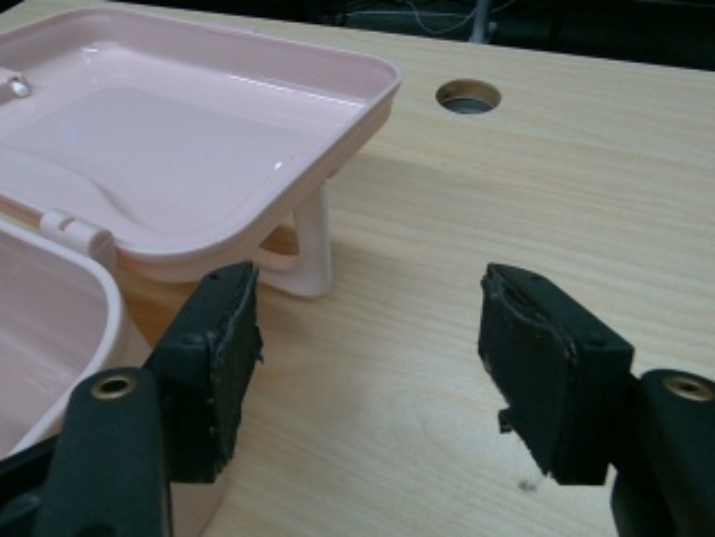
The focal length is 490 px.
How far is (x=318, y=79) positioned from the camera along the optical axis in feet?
0.81

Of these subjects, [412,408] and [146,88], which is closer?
[412,408]

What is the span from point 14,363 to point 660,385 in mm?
286

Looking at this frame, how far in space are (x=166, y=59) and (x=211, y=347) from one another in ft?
0.87

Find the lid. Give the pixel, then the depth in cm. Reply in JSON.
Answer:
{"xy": [132, 144], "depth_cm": 22.3}

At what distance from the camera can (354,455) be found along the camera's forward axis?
215mm

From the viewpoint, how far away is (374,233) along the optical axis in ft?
0.97

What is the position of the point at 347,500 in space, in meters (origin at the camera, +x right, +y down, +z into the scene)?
(-0.005, 0.097, 0.204)

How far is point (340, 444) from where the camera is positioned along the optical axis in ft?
0.72

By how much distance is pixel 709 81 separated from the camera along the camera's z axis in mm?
379

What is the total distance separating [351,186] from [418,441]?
0.17 metres

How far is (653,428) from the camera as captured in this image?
0.06 m

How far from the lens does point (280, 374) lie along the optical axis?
24.0 cm

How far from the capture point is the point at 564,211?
302 mm

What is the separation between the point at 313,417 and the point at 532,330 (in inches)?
6.46

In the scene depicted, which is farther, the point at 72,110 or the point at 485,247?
the point at 485,247

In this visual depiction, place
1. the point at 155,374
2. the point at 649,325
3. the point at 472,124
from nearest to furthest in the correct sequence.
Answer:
1. the point at 155,374
2. the point at 649,325
3. the point at 472,124

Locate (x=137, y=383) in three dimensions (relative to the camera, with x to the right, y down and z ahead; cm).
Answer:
(-3.0, 1.6, 6.5)
